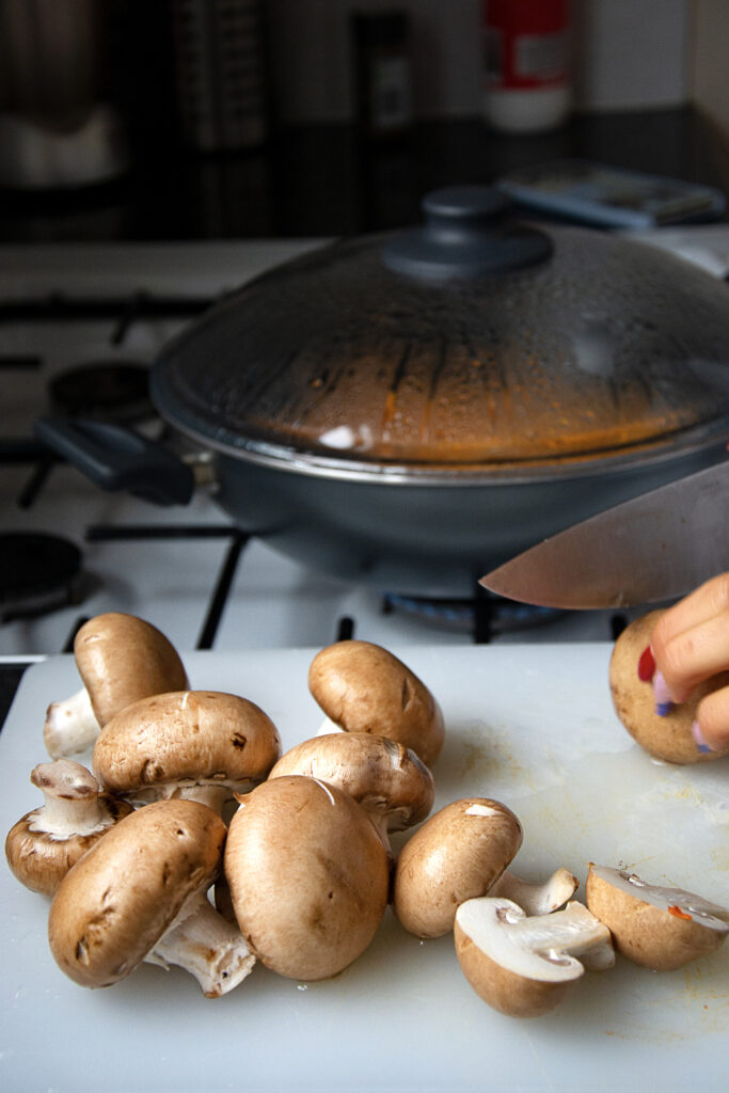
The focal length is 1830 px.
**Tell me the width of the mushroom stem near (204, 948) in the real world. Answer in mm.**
Roughly 20 millimetres.

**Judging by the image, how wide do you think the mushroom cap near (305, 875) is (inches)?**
It measures about 1.8 inches.

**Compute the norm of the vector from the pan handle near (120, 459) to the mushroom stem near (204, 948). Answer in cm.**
24.4 centimetres or so.

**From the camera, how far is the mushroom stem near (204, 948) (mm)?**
Somewhere near 548 millimetres.

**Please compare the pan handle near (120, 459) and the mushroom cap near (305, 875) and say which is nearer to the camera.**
That's the mushroom cap.

